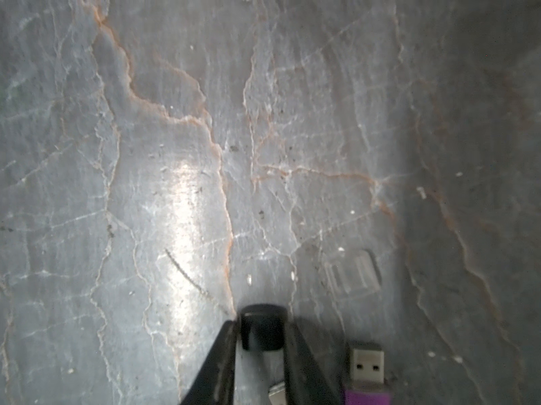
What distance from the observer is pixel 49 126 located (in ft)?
0.333

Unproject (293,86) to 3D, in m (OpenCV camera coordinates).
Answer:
(0.009, -0.044, 0.092)

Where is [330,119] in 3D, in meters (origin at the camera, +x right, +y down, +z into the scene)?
(0.023, -0.031, 0.091)

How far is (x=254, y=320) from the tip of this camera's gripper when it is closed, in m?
0.008

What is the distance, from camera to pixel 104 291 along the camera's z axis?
0.103 metres

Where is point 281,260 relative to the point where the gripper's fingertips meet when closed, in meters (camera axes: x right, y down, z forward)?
(0.007, -0.028, 0.000)

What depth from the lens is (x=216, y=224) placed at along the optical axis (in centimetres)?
9.7

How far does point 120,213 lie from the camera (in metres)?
0.100

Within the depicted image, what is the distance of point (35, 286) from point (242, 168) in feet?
0.378

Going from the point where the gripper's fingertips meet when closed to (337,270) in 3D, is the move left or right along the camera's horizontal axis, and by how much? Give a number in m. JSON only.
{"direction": "right", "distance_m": 0.030}

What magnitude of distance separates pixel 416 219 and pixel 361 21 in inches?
2.92

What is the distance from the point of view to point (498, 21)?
0.085m

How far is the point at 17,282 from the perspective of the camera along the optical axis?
10.6cm

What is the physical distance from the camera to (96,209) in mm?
101

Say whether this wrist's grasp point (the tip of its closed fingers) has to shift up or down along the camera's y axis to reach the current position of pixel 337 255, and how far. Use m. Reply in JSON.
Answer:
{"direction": "up", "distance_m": 0.031}

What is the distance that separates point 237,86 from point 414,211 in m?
0.084

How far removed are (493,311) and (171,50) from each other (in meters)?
0.160

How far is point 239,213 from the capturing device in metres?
0.096

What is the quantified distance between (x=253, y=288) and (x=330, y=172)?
55 mm

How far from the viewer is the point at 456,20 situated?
86 millimetres

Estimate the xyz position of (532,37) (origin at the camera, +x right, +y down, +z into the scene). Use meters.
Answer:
(0.092, -0.054, 0.084)
